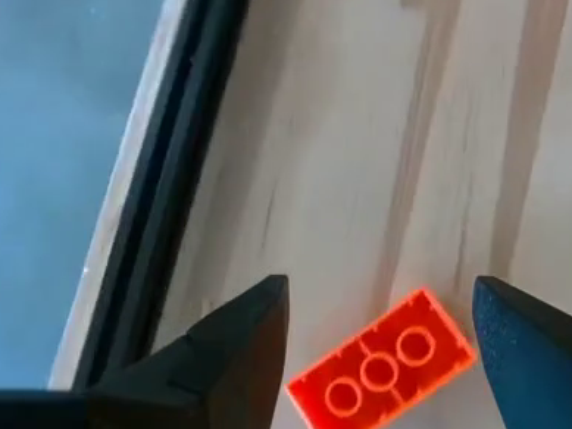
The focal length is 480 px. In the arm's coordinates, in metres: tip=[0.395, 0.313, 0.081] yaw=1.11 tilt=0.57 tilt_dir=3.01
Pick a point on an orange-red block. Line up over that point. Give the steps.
Orange-red block: at (409, 351)
Where the gripper would land: (411, 302)
Offset right in the picture ≈ -0.001 m
Offset up in the picture ≈ -0.017 m
Picture right, in the arm's axes = (cos(yaw), sin(yaw)) = (cos(1.11), sin(1.11)) = (0.445, 0.896)
Picture up, in the arm's axes = (-sin(yaw), cos(yaw)) = (-0.896, 0.445)
Move = offset right × picture right + offset up × picture up = -0.001 × (0.445, 0.896) + (-0.017) × (-0.896, 0.445) = (0.015, -0.008) m
Goal = tip + move = (0.395, 0.313) + (0.015, -0.008) = (0.410, 0.305) m
Distance to move = √(0.015² + (-0.008)²) = 0.017 m
Lined up already (within 0.02 m)? 0.017 < 0.02, so yes
